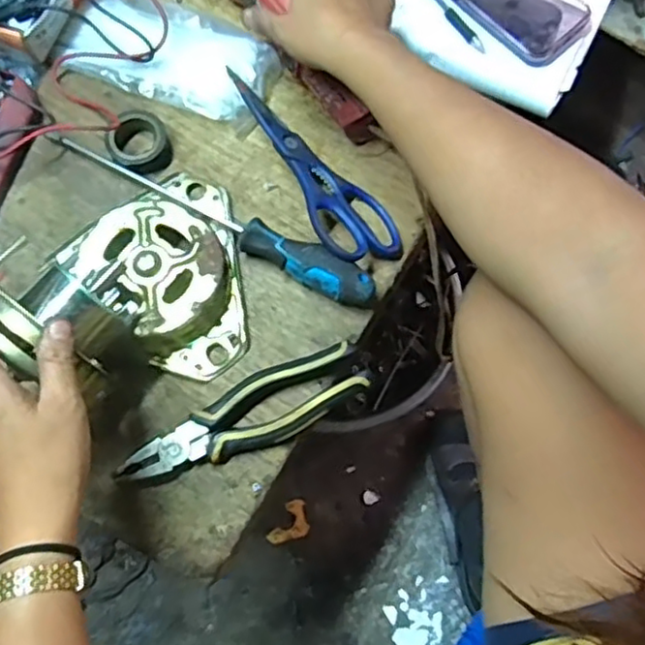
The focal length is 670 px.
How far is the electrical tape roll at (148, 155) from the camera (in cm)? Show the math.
Edges: (104, 142), (171, 142)
Physical span parallel to the image plane ≈ 5.6 cm
Apparent span = 171 − 104 = 67 px
Distance from the camera = focal length × physical span / apparent span = 670 × 5.6 / 67 = 56.0 cm
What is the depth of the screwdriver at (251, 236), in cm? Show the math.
Edges: (58, 136), (367, 307)
Physical span parallel to the image plane ≈ 28.6 cm
Apparent span = √((367 − 58)² + (307 − 136)²) = 353 px
Distance from the camera = focal length × physical span / apparent span = 670 × 28.6 / 353 = 54.3 cm
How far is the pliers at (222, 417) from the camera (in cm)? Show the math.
Edges: (113, 475), (357, 352)
Physical span parallel to the image plane ≈ 20.5 cm
Apparent span = √((357 − 113)² + (475 − 352)²) = 273 px
Distance from the camera = focal length × physical span / apparent span = 670 × 20.5 / 273 = 50.3 cm
